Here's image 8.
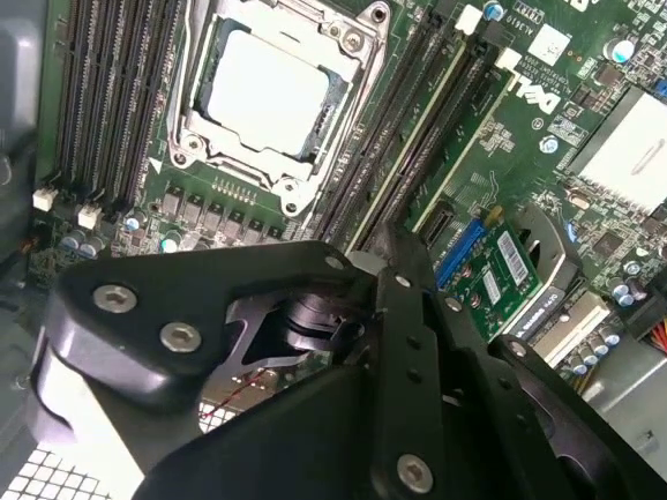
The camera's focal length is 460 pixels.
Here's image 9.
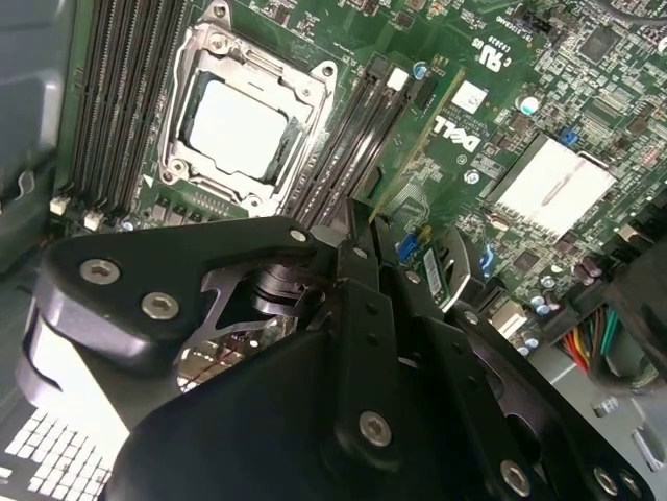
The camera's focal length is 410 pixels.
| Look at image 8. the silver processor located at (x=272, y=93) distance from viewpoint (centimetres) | 18.9 |
